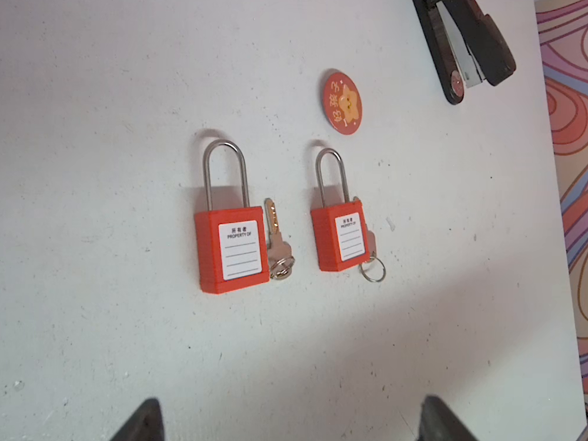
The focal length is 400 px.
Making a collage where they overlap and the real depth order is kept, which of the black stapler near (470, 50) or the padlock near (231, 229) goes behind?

the black stapler

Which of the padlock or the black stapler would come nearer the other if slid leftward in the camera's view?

the black stapler

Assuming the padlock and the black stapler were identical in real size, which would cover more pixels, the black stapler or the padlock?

the padlock

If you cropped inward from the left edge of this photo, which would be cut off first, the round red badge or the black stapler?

the round red badge

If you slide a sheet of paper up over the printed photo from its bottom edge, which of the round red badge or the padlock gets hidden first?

the padlock

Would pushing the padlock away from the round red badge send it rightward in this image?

no

